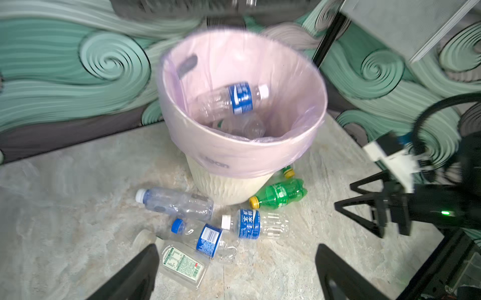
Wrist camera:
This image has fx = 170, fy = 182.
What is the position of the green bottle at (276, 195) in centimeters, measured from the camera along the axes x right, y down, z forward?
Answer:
(10.1, 9.9, 43.2)
